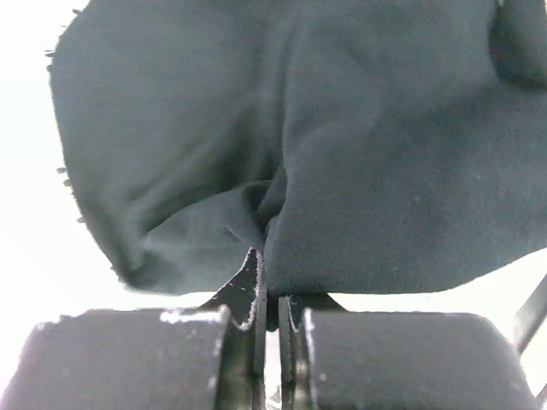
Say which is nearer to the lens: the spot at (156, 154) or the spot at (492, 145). spot at (492, 145)
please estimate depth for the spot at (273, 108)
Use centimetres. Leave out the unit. 15.8
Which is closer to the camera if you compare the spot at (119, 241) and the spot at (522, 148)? spot at (522, 148)
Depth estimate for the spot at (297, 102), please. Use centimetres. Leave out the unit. 14.4
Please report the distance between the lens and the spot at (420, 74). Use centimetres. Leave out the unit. 14.3
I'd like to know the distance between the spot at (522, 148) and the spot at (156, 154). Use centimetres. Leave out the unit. 17.3
